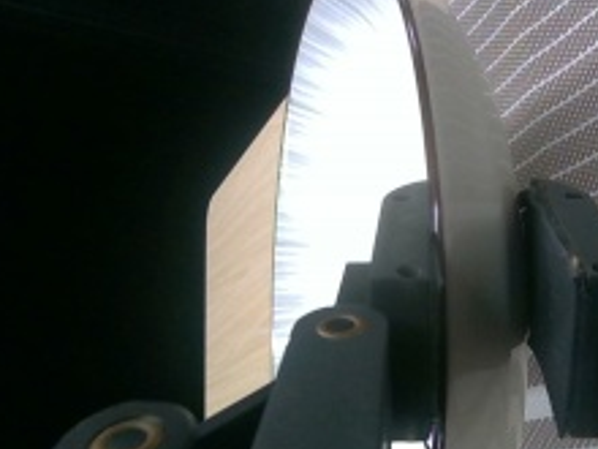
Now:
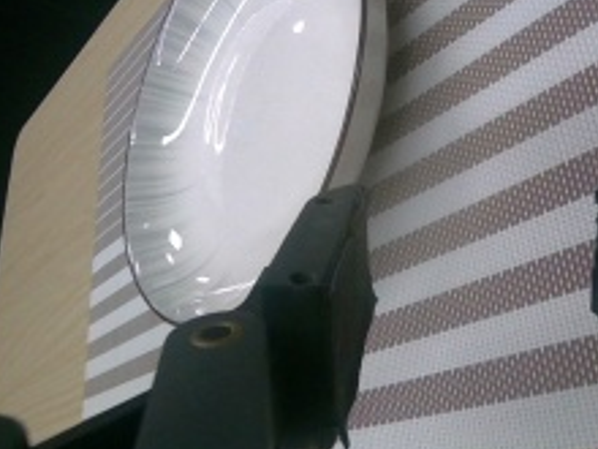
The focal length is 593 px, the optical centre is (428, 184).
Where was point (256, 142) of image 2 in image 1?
hidden
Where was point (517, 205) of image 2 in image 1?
out of view
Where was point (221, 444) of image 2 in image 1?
on the gripper
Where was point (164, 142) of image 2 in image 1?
hidden
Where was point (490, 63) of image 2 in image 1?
out of view
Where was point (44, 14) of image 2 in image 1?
[200, 60]
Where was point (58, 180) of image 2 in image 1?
[258, 262]
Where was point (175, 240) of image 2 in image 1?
hidden
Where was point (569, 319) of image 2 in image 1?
out of view
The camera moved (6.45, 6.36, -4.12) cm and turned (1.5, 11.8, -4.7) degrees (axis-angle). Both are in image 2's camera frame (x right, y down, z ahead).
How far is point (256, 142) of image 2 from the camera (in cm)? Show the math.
In image 1: hidden, so can't triangulate
Depth by eye ≈ 27.2 cm
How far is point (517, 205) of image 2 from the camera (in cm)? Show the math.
In image 1: out of view, so can't triangulate
Depth by eye ≈ 16.8 cm
